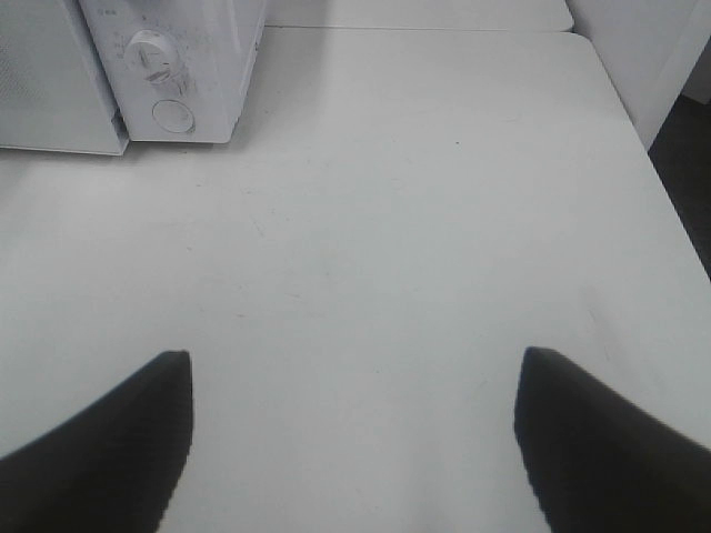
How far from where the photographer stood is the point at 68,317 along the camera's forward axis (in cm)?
40.8

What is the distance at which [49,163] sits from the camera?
518 mm

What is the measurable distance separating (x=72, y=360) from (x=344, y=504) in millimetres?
210

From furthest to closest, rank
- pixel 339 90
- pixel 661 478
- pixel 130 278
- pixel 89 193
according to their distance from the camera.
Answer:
pixel 339 90
pixel 89 193
pixel 130 278
pixel 661 478

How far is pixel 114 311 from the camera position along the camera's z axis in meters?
0.411

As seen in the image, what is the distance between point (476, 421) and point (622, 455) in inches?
11.40

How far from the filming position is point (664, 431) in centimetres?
8.5

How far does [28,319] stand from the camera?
406 millimetres

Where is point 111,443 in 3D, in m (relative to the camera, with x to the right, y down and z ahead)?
(-0.036, 0.029, 0.082)

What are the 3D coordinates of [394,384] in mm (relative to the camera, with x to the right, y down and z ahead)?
(27, 94, 372)

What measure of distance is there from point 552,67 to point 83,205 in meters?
0.512

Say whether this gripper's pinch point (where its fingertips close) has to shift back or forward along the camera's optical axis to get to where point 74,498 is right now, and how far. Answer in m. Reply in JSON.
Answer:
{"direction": "back", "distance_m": 0.050}

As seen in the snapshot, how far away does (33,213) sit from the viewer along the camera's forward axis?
1.561 ft

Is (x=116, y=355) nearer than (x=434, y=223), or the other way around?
(x=116, y=355)

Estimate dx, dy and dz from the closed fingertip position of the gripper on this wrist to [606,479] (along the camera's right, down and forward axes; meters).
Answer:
(0.038, 0.004, -0.035)

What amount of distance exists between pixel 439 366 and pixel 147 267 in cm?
23.8

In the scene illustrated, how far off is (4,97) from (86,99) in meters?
0.071

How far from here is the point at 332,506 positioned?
0.321m

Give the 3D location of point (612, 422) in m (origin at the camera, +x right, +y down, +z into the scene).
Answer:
(0.040, 0.027, 0.086)

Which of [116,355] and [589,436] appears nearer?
[589,436]

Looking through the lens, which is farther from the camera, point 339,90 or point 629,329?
point 339,90

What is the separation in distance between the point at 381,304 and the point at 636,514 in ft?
1.111

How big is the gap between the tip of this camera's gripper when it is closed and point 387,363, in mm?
268

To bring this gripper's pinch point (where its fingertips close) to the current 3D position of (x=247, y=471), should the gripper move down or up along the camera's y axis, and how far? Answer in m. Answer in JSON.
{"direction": "down", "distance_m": 0.105}

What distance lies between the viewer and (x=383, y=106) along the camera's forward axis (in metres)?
0.584

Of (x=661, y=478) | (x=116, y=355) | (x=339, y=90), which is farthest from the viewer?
(x=339, y=90)

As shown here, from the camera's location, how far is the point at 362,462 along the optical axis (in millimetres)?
338
